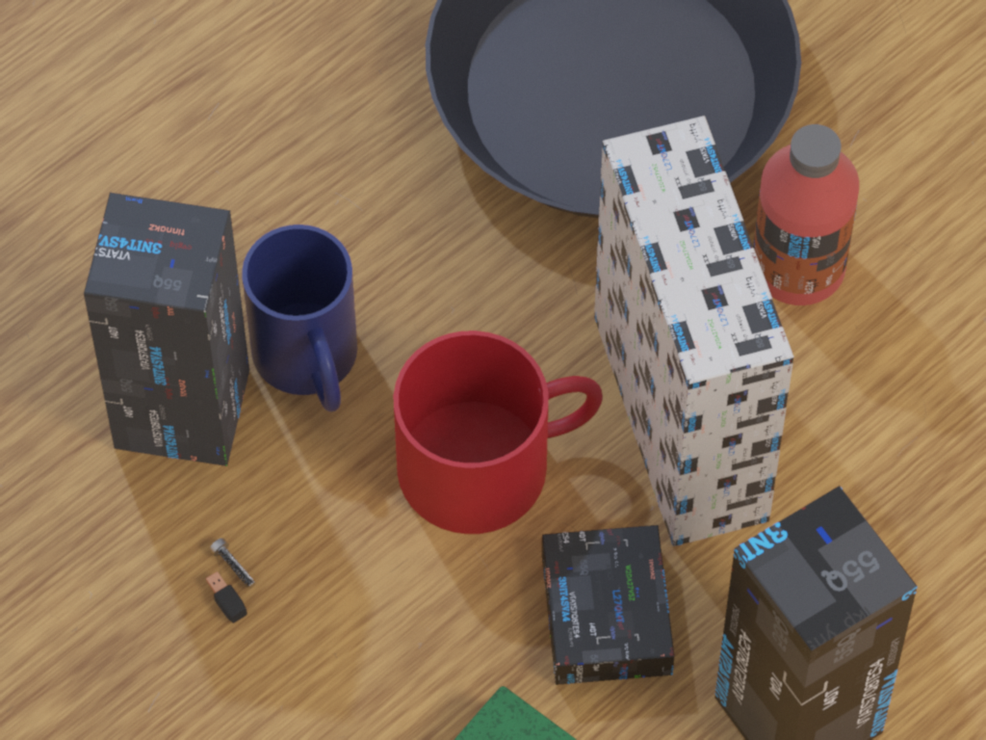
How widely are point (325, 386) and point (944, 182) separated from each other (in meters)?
0.435

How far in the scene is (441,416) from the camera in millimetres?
2285

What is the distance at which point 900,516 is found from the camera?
2.257m

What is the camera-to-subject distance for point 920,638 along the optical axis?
221.8 centimetres

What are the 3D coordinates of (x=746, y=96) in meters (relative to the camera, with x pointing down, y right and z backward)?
(-0.176, 0.164, -2.395)

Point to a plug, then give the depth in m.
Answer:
[226, 598], 2.218 m

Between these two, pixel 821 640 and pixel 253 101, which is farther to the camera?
pixel 253 101

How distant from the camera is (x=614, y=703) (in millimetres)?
2198

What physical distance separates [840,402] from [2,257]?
1.755 feet

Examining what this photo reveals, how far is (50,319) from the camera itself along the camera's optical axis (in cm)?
232.2

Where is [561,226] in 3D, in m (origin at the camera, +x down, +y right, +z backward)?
(-0.091, 0.044, -2.354)

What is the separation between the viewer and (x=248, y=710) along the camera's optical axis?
2.196 metres

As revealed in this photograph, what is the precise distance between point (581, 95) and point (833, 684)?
1.656 ft

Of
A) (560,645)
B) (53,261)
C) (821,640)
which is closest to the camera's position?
(821,640)

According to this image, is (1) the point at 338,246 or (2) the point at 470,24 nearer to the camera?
(1) the point at 338,246

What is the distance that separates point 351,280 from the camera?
7.314 ft

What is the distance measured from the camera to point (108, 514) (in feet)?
7.407

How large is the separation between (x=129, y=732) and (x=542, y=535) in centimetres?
27.2
